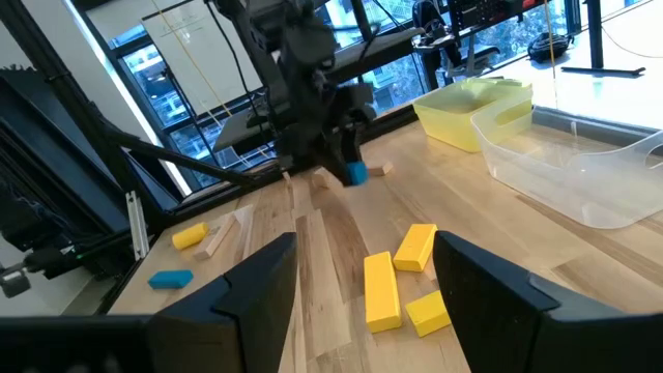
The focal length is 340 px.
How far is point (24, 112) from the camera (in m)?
2.281
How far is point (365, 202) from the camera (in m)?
0.513
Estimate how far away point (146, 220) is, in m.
0.732
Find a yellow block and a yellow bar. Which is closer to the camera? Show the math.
Yellow block: at (383, 305), depth ≈ 29.9 cm
Yellow bar: at (427, 310), depth ≈ 27.0 cm
Comparison: 27.0 < 29.9
Closer: yellow bar
